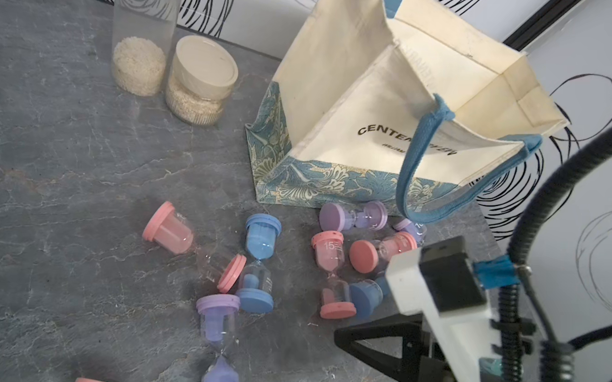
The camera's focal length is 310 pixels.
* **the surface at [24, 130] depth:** 0.29m
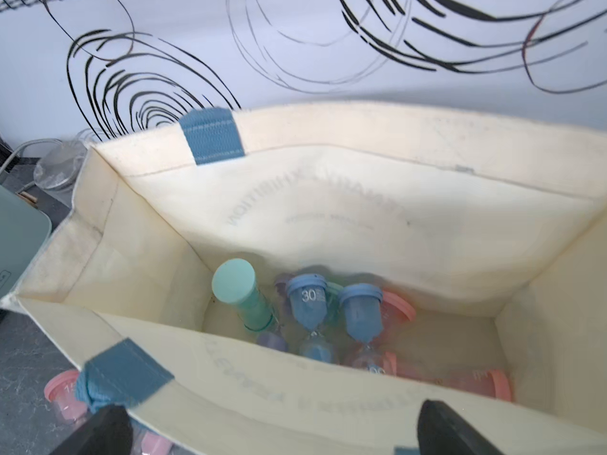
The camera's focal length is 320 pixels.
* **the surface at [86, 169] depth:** 0.21m
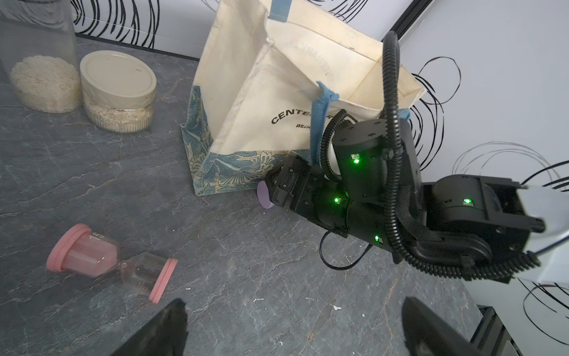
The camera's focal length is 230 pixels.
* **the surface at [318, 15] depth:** 0.34m
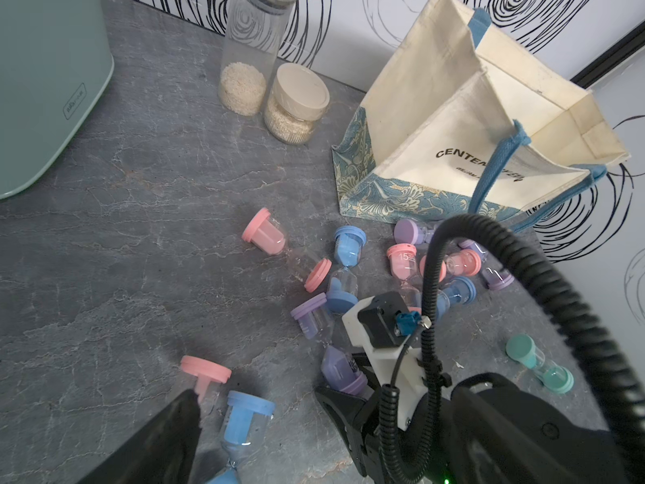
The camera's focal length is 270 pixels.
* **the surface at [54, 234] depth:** 0.25m
